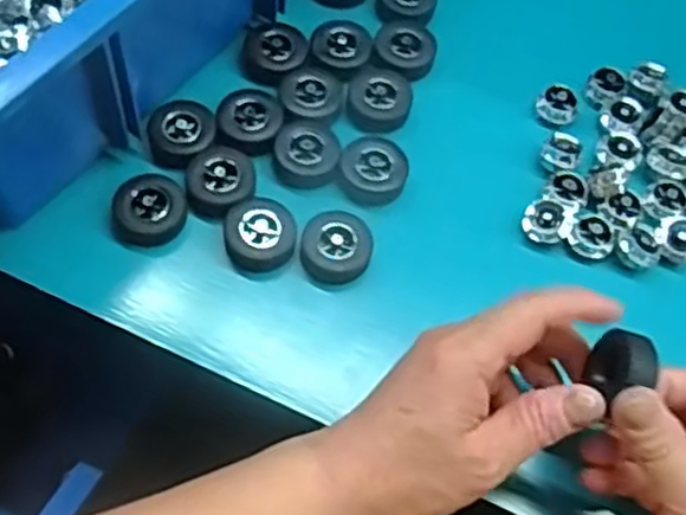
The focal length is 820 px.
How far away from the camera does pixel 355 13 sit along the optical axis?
1.749 ft

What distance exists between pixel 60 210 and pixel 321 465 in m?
0.210

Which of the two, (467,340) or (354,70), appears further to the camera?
(354,70)

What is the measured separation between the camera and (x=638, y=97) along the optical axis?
50.5cm

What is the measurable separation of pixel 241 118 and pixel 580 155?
19.6 cm

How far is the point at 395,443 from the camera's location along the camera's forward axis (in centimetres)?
33.3

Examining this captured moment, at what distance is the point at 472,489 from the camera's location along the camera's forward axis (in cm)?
33.3

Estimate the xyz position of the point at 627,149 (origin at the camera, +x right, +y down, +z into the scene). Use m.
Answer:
(0.166, -0.063, 0.481)

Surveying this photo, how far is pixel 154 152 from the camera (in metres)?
0.465

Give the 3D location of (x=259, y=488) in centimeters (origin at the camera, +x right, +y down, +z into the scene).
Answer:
(-3.4, 9.3, 33.3)

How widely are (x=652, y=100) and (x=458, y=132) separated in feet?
0.400

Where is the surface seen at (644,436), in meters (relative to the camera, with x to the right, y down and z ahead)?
(0.122, 0.072, 0.334)

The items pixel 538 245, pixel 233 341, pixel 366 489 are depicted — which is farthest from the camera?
pixel 538 245

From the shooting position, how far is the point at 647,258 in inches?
17.65

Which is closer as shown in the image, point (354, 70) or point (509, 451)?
point (509, 451)

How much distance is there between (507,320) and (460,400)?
3.9 centimetres

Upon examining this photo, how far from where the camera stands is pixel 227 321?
0.421 metres

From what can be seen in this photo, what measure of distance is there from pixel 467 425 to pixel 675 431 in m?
0.085

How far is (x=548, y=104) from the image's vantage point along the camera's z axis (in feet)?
1.627

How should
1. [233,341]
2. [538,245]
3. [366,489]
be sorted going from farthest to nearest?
1. [538,245]
2. [233,341]
3. [366,489]

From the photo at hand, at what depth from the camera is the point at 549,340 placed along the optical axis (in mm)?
383
